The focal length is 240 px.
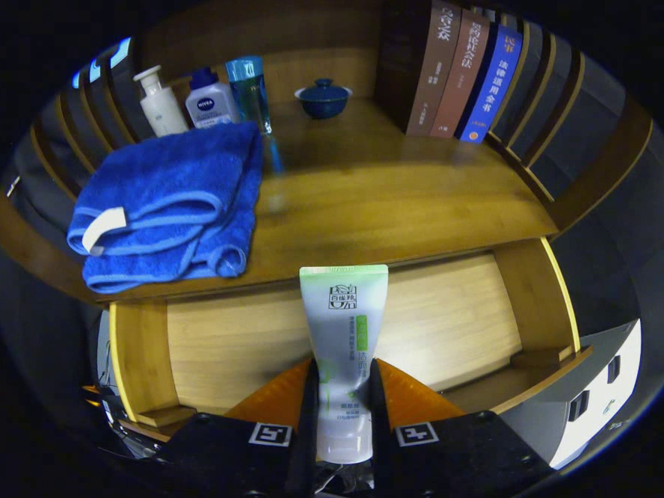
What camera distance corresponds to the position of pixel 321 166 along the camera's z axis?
0.812 feet

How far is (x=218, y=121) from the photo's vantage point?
26.3cm

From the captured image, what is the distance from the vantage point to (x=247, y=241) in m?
0.183

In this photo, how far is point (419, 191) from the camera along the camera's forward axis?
8.92 inches

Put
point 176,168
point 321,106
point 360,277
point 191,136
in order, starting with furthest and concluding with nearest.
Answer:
point 321,106 → point 191,136 → point 176,168 → point 360,277

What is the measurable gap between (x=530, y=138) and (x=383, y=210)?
0.253 meters

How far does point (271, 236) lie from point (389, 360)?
201mm

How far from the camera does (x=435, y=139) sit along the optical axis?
0.278m

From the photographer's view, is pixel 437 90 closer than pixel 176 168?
No

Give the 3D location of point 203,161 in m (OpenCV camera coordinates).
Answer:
(-0.106, -0.084, 0.169)

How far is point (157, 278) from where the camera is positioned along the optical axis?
0.527 feet

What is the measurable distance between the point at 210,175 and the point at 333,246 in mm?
116

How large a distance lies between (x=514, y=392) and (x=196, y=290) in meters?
0.308

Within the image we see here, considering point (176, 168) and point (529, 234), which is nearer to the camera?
point (176, 168)

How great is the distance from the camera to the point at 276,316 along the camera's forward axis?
11.00 inches

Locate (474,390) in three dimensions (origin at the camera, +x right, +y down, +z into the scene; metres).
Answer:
(0.163, 0.185, 0.200)

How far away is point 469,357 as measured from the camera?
0.241 m

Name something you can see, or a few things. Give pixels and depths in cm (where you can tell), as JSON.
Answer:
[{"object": "open drawer", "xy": [237, 345], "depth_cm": 26.2}, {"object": "blue towel", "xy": [170, 203], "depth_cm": 15.1}, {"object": "facial cleanser tube", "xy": [342, 345]}]
